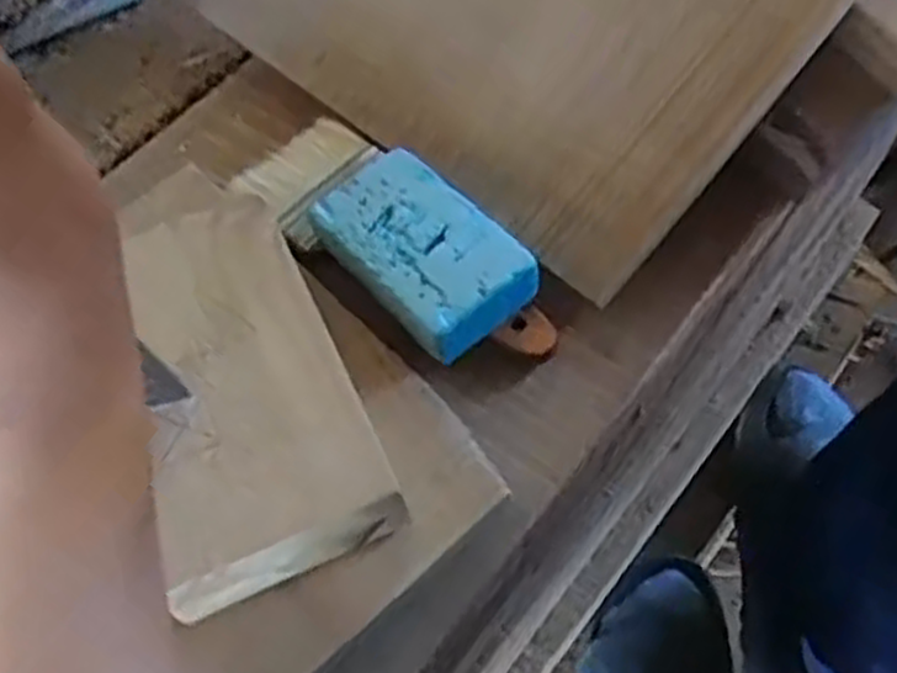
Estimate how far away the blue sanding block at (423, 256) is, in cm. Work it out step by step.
Edges: (352, 174), (500, 325)
Physical size ≈ 9.8 cm
Size in pixels = sqrt((500 - 352)^2 + (325 - 174)^2) = 211 px
Focal length ≈ 940 px
Depth = focal length * physical size / size in pixels = 940 * 9.8 / 211 = 43.7 cm
